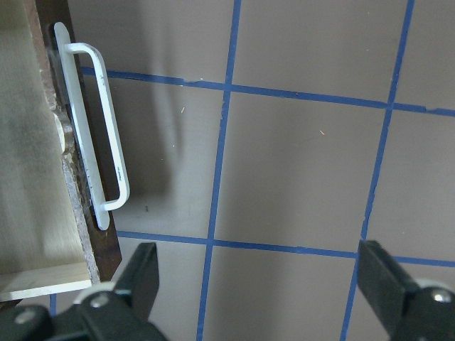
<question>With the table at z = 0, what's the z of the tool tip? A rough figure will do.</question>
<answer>13 inches</answer>
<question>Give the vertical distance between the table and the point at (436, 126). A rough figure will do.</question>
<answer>0 inches</answer>
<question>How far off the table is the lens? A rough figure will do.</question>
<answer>19 inches</answer>
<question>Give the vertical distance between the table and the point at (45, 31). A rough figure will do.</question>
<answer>7 inches</answer>
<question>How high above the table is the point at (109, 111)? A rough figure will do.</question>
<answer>6 inches</answer>
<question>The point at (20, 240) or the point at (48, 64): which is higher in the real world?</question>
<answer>The point at (48, 64)</answer>
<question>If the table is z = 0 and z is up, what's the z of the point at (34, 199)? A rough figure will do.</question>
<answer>5 inches</answer>
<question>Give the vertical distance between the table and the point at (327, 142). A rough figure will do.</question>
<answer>0 inches</answer>
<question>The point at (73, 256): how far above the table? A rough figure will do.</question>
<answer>5 inches</answer>
